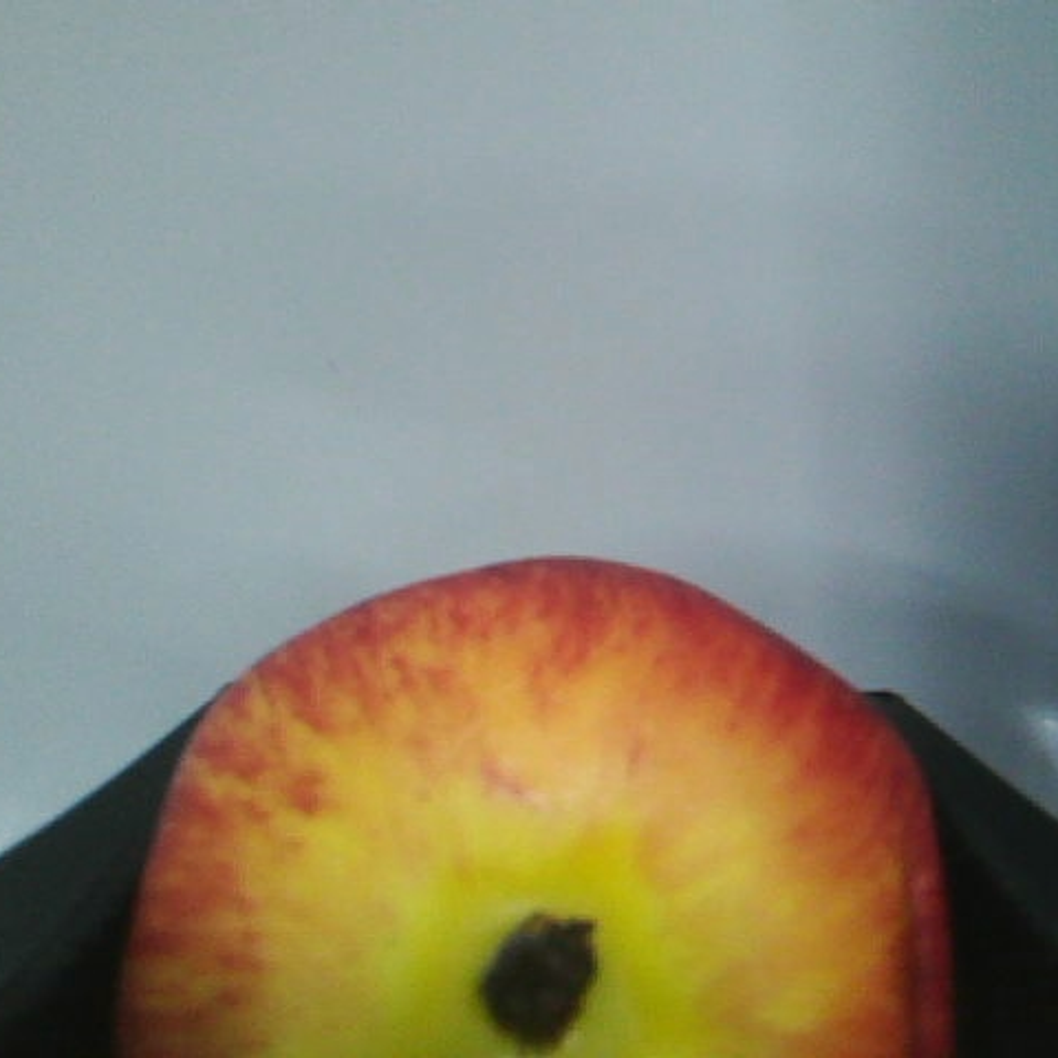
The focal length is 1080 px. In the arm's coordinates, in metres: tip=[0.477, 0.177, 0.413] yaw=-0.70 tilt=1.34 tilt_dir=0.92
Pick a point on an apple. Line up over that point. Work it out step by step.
Apple: pixel (543, 752)
Where the gripper would land: (567, 766)
Error right in the picture ≈ 0.004 m
Error up in the picture ≈ -0.028 m
Picture right, in the arm's axes = (cos(yaw), sin(yaw)) = (cos(-0.70), sin(-0.70)) = (0.765, -0.644)
Picture up, in the arm's axes = (-sin(yaw), cos(yaw)) = (0.644, 0.765)
Move = error right × picture right + error up × picture up = 0.004 × (0.765, -0.644) + (-0.028) × (0.644, 0.765) = (-0.015, -0.024) m
New position = tip + move = (0.477, 0.177) + (-0.015, -0.024) = (0.462, 0.153) m
Distance to move = √((-0.015)² + (-0.024)²) = 0.028 m
Lined up to begin with (within 0.02 m)? 0.028 ≥ 0.02, so no
